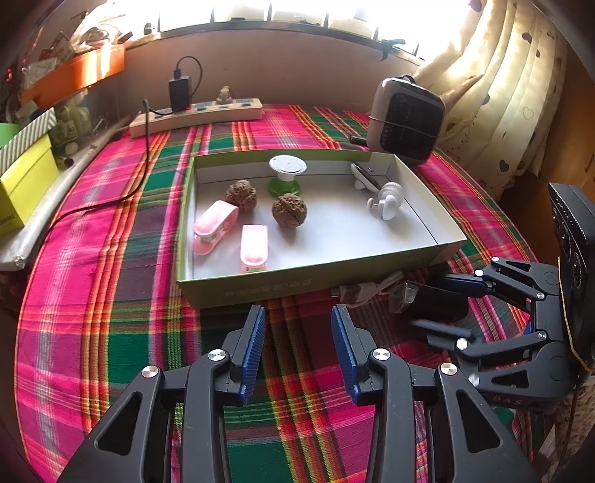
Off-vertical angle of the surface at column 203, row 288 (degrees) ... 1 degree
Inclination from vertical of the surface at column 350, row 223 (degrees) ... 89 degrees
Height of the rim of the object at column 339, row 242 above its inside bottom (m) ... 0.036 m
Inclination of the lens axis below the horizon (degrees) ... 48 degrees
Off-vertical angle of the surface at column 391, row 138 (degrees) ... 5 degrees
